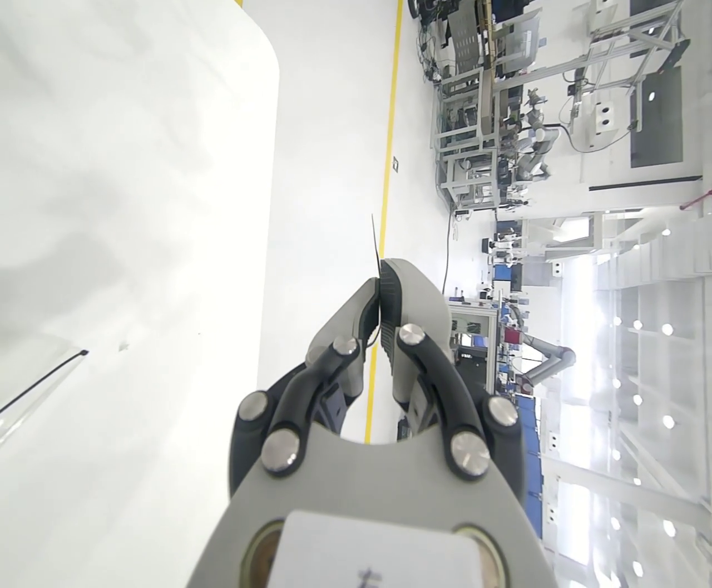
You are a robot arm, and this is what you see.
Q: What's the camera-distance offset of the spot at (599, 382) beyond the spot at (352, 242)? Use m.
A: 3.12 metres
Q: I'd like the distance from the camera to the spot at (367, 72). Use m.
A: 2.01 metres
Q: how much farther is the spot at (411, 64) compared to the spot at (354, 37)
Use m.
A: 0.92 metres
